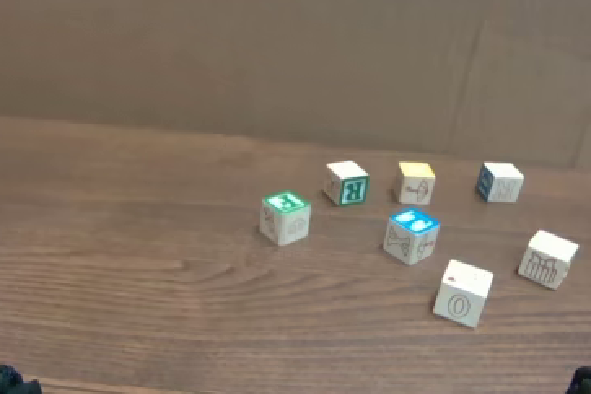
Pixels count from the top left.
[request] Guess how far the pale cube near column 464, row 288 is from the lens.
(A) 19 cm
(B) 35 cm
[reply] (B) 35 cm
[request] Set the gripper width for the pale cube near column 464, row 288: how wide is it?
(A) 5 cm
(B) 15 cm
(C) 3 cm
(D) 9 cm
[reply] (C) 3 cm
